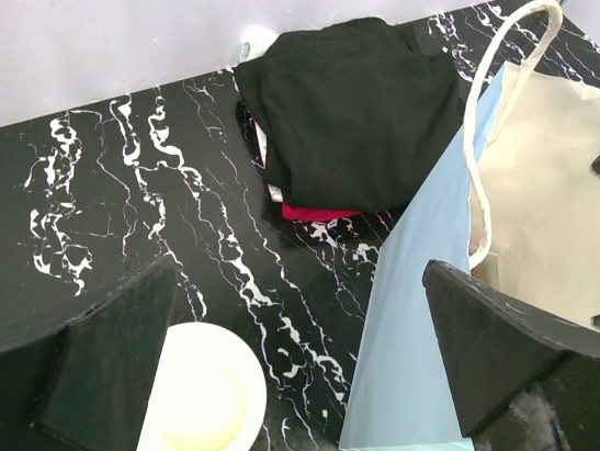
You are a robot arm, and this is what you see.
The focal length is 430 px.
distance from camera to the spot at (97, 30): 456mm.
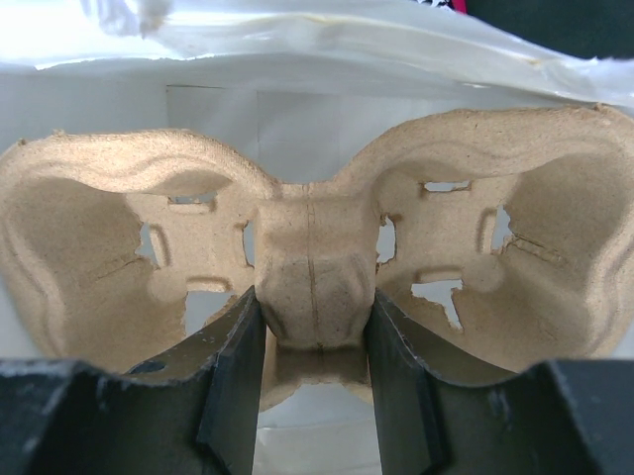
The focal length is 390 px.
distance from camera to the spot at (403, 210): 145mm.
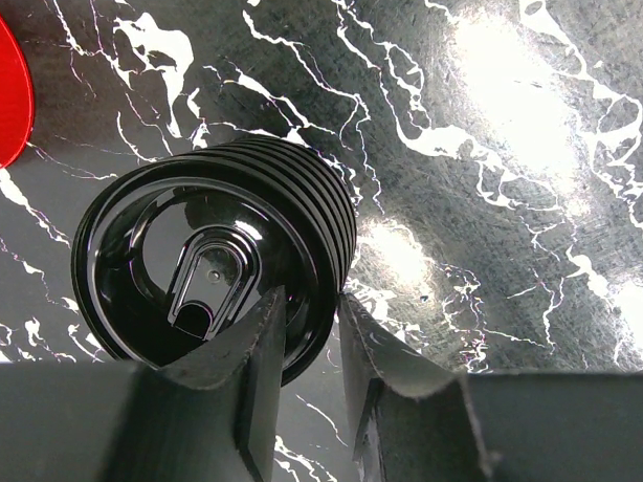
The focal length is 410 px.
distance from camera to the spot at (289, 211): 134mm.
